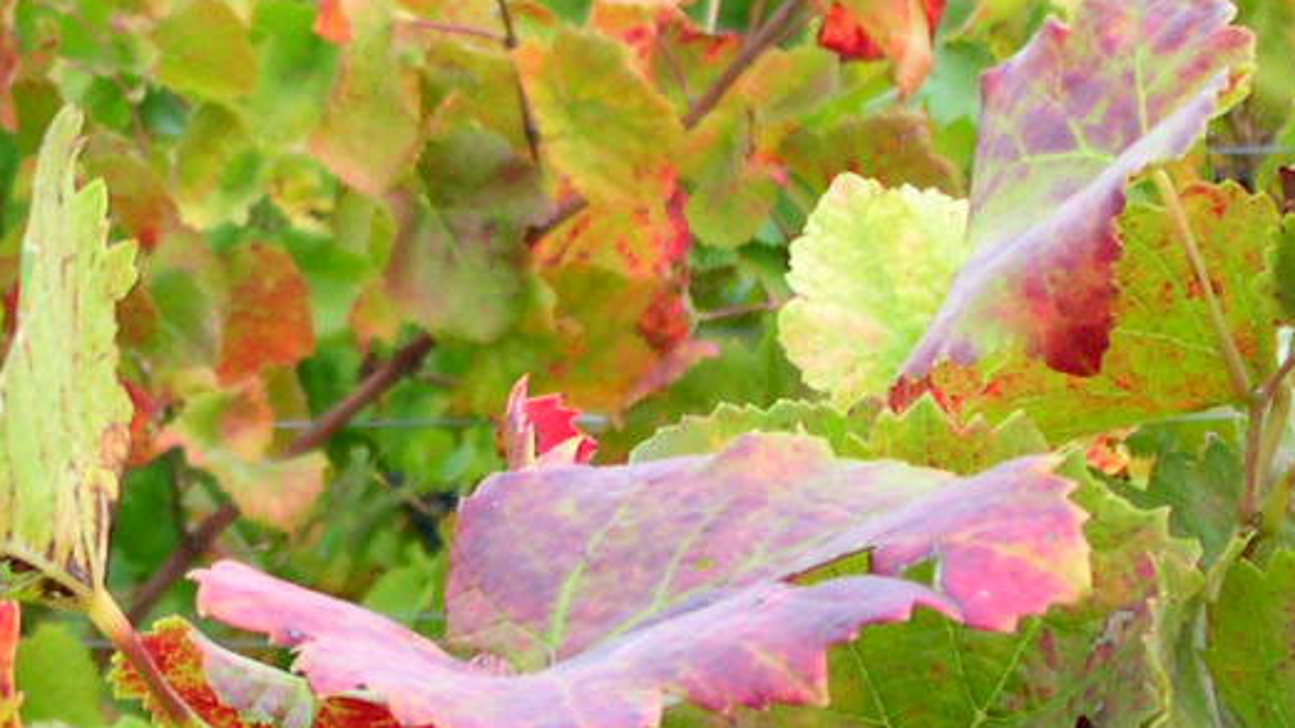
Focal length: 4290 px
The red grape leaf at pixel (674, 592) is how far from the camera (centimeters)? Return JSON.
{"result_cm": 76.7}
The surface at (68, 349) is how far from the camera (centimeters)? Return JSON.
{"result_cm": 82.6}
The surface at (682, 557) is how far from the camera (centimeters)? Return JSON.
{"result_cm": 77.0}
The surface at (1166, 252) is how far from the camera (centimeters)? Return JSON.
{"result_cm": 84.9}
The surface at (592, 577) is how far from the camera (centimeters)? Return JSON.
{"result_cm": 78.2}
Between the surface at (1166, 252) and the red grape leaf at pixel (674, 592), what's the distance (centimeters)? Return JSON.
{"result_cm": 15.1}
